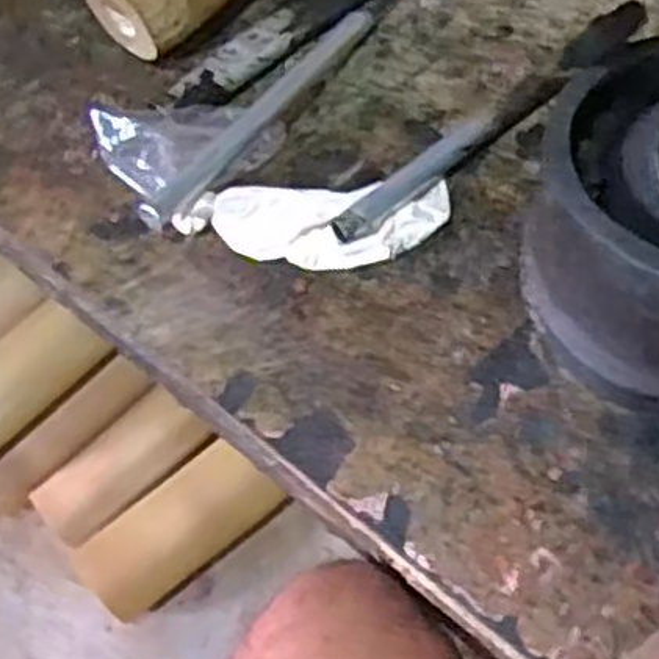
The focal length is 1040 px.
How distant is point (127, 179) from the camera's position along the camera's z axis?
468 millimetres

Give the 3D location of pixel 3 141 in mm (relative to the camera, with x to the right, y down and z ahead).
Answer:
(-155, -90, 502)

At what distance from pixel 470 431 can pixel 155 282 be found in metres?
0.152

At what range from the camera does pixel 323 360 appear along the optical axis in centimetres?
43.3

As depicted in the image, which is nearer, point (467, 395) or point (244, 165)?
point (467, 395)

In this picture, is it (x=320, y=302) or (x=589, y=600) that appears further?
(x=320, y=302)

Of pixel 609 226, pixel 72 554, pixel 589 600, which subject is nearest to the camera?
pixel 609 226

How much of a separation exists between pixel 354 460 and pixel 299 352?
0.053 meters

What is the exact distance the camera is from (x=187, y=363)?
1.446 feet

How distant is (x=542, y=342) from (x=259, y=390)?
4.65 inches

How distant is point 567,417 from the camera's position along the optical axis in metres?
0.414

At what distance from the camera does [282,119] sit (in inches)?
19.14

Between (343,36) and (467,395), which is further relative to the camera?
(343,36)

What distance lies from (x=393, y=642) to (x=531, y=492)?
0.079 m

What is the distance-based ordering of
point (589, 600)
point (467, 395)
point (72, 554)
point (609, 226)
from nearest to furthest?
point (609, 226) < point (589, 600) < point (467, 395) < point (72, 554)

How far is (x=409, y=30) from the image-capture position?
1.674ft

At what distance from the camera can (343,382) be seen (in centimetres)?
42.7

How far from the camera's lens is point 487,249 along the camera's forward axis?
0.447m

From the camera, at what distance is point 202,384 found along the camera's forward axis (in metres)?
0.433

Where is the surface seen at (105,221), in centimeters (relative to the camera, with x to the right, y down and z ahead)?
(-10.2, -4.9, 47.8)

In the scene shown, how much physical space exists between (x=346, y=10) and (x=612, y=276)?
23.4cm

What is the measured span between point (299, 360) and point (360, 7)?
19.3 cm

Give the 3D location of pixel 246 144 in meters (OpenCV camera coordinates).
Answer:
(-0.037, -0.083, 0.466)
